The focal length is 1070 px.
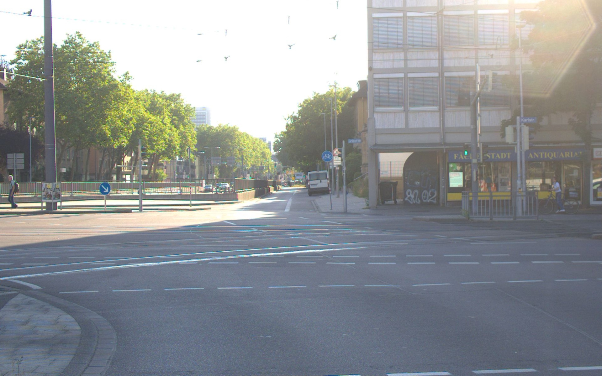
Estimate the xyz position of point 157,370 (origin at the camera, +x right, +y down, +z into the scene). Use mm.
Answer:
(-1118, 1466, 8483)

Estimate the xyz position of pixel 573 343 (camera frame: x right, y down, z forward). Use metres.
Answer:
(2.53, 1.47, 9.92)

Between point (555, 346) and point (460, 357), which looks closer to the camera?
point (460, 357)

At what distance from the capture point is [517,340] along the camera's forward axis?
33.5ft

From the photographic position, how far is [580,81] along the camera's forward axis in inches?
1954

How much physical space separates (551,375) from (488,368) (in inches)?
23.8

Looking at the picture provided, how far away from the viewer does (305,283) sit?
15401mm

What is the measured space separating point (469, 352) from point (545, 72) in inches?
1836

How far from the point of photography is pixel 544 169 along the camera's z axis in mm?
54923

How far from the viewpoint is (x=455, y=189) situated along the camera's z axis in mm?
54690

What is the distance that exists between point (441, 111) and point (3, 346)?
152ft

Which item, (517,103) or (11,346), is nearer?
(11,346)

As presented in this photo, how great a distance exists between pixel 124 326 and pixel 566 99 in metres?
42.5

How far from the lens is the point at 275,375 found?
8.30 meters

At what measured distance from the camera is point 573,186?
2142 inches

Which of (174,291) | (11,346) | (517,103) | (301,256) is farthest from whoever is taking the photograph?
(517,103)

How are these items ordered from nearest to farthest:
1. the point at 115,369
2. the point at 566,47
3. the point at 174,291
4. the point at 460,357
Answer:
1. the point at 115,369
2. the point at 460,357
3. the point at 174,291
4. the point at 566,47

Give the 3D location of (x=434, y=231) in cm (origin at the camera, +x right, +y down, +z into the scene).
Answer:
(370, 128, 2935)

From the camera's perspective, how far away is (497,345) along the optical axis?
32.2ft

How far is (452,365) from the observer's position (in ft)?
29.0

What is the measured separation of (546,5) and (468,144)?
26.4 feet

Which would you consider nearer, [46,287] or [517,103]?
[46,287]

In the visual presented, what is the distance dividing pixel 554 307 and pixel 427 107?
4261 centimetres
